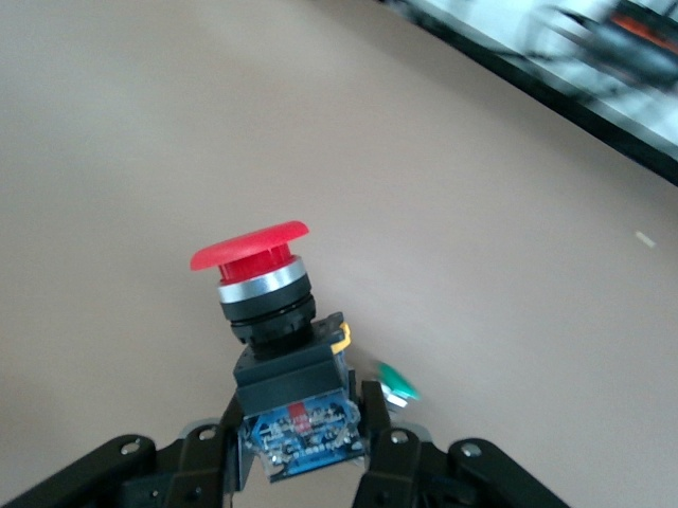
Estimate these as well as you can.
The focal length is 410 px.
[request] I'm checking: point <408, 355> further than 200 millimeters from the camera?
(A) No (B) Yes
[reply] B
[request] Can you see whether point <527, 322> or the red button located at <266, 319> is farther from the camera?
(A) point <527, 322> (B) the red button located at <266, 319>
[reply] A
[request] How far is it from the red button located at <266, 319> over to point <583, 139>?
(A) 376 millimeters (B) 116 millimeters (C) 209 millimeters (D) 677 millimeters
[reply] A
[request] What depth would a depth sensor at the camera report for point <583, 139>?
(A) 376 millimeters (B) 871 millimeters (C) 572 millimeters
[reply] A
